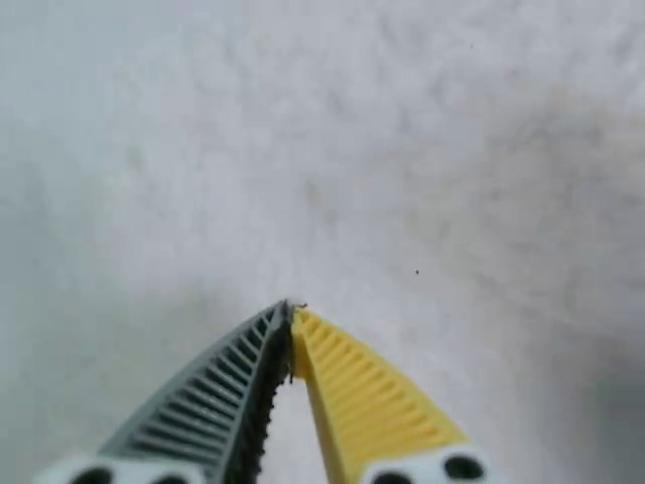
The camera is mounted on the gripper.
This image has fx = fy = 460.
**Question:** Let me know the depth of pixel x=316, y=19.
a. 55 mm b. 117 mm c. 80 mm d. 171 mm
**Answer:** d

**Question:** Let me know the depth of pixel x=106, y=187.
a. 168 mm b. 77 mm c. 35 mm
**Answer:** a

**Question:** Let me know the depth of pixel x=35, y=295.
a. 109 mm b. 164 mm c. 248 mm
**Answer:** b

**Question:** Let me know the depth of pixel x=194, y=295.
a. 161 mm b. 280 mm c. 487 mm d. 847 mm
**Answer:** a

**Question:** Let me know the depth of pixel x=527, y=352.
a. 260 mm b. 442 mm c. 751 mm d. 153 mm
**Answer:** d

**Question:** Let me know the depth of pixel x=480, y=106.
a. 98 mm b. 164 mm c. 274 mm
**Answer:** b

